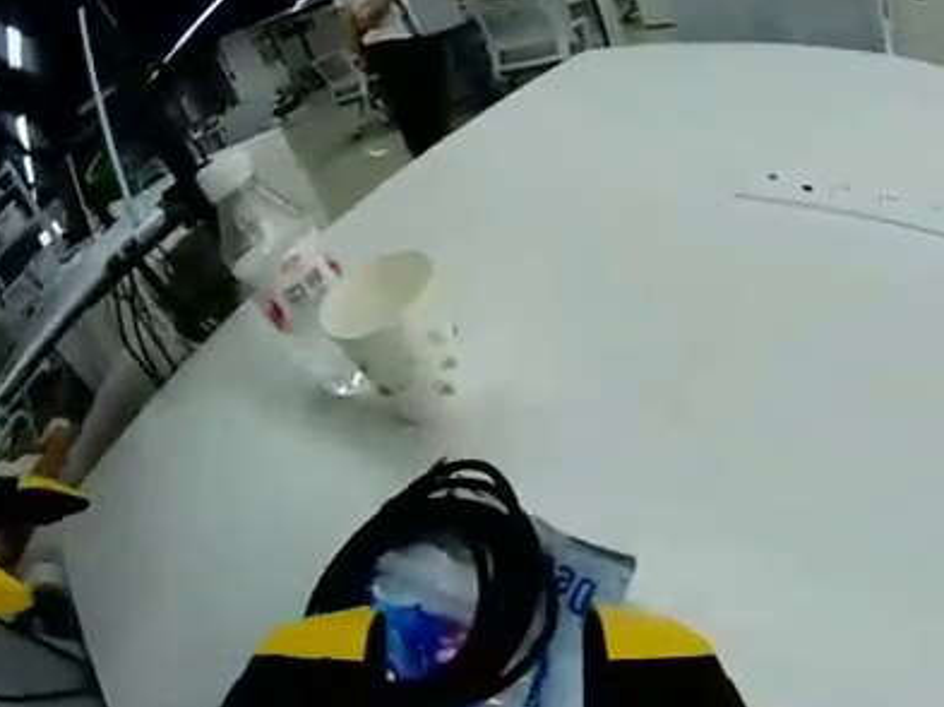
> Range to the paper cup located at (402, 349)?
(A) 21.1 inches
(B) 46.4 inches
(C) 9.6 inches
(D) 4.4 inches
(C) 9.6 inches
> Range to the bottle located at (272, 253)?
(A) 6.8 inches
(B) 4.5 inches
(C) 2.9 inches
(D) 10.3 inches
(D) 10.3 inches
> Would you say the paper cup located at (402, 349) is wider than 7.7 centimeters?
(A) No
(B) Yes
(A) No
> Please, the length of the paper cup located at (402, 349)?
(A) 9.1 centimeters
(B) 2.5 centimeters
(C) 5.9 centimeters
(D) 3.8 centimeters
(A) 9.1 centimeters
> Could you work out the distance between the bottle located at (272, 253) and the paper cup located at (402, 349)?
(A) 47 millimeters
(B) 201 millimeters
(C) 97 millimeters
(C) 97 millimeters
